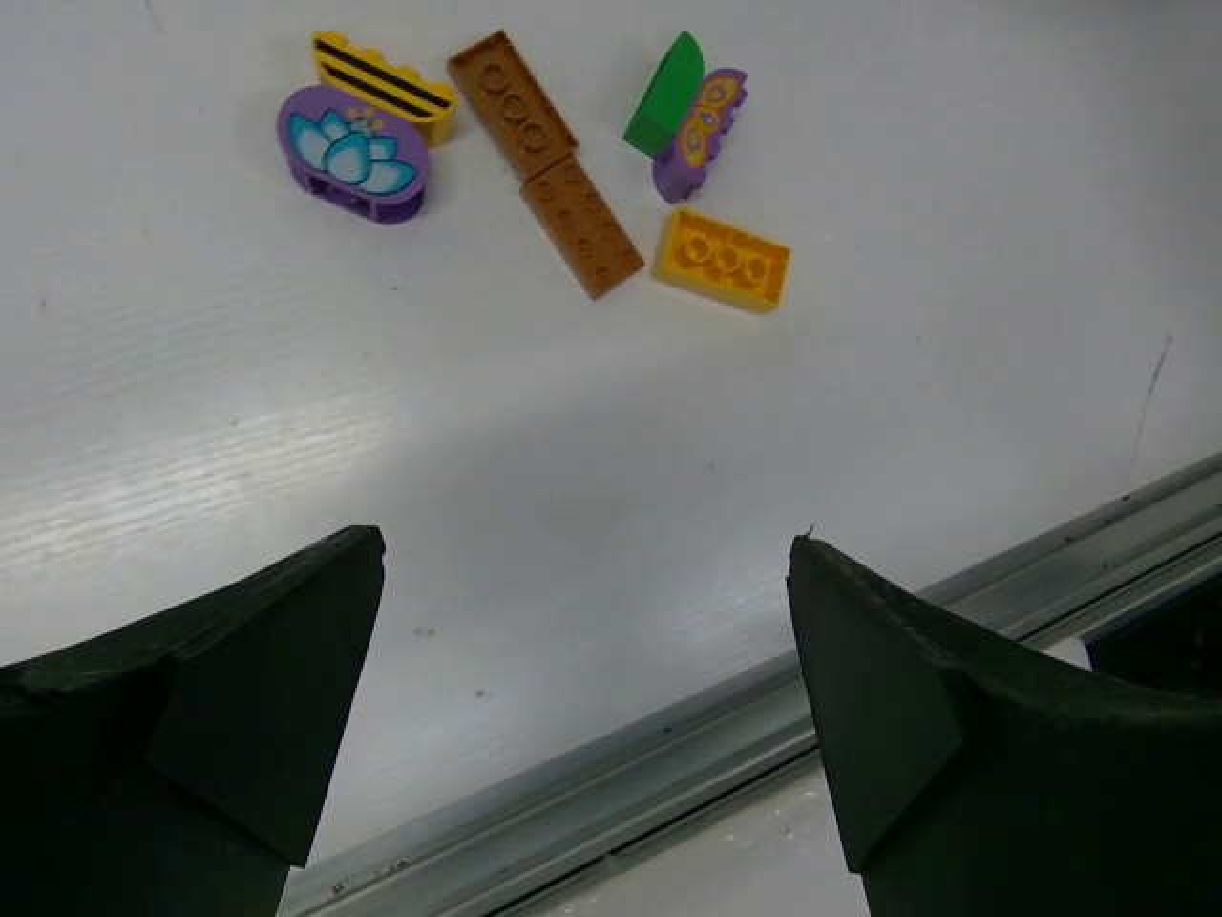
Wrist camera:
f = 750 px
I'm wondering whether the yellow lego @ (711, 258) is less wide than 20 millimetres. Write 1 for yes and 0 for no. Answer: 0
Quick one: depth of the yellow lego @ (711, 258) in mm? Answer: 371
